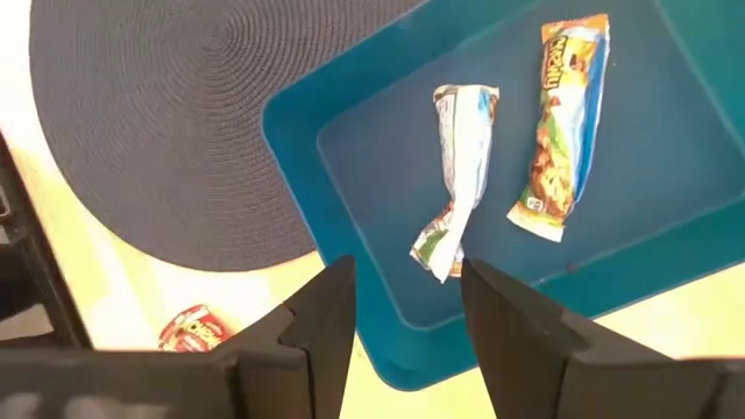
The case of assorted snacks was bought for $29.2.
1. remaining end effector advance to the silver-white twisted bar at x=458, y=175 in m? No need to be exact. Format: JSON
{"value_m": 0.12}
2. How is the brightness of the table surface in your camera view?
The table surface looks very bright and is washed out in places.
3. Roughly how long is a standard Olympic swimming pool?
A standard Olympic swimming pool is 50 metres long.
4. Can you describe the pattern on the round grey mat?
It has fine ridged rings that circle around its centre.
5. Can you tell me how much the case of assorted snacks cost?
The case of assorted snacks cost $29.2.
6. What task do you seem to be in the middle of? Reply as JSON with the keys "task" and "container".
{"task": "picking up or sorting wrapped snack bars", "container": "blue bin"}
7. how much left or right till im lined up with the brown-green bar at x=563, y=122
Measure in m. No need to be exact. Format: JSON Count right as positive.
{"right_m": 0.10}
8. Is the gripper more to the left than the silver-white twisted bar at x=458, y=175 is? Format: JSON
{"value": true}
